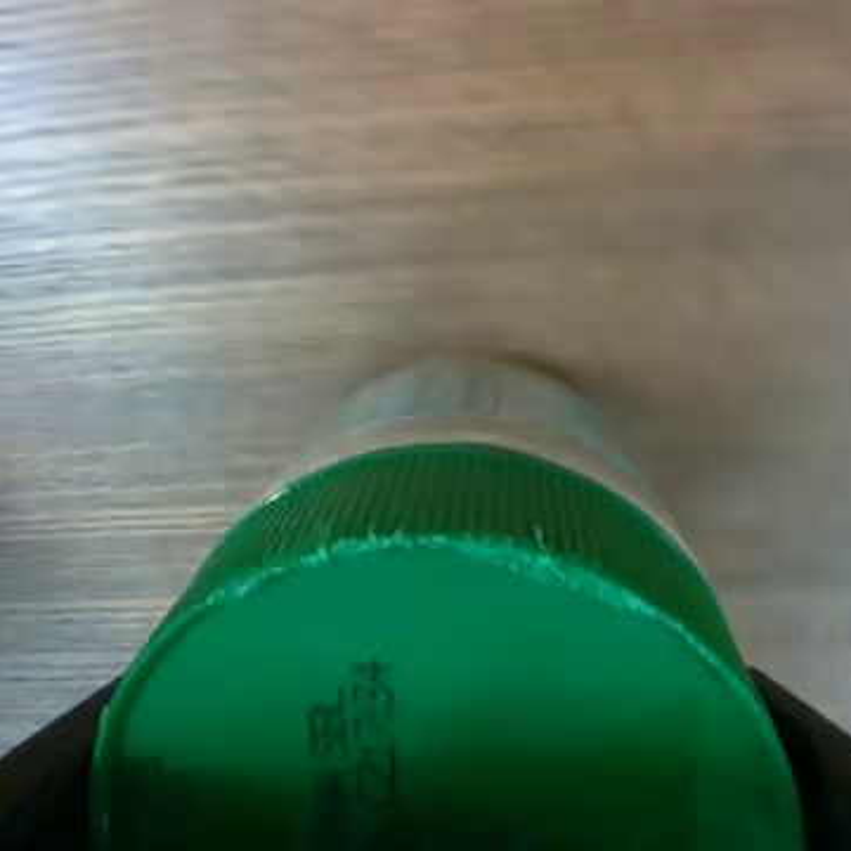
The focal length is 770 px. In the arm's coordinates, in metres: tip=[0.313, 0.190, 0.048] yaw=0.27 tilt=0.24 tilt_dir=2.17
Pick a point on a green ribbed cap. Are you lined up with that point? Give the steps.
Green ribbed cap: pixel (440, 651)
Going straight down, the gripper lands at: (442, 705)
Error right in the picture ≈ 0.003 m
Error up in the picture ≈ 0.021 m
Picture right, in the arm's axes = (cos(yaw), sin(yaw)) = (cos(0.27), sin(0.27)) = (0.964, 0.267)
Picture up, in the arm's axes = (-sin(yaw), cos(yaw)) = (-0.267, 0.964)
Move = error right * picture right + error up * picture up = 0.003 * (0.964, 0.267) + 0.021 * (-0.267, 0.964) = (-0.003, 0.021) m
Target = tip + move = (0.313, 0.190) + (-0.003, 0.021) = (0.310, 0.211) m
Distance to move = sqrt((-0.003)^2 + 0.021^2) = 0.021 m
Lined up (within 0.02 m)? 0.021 >= 0.02, so no
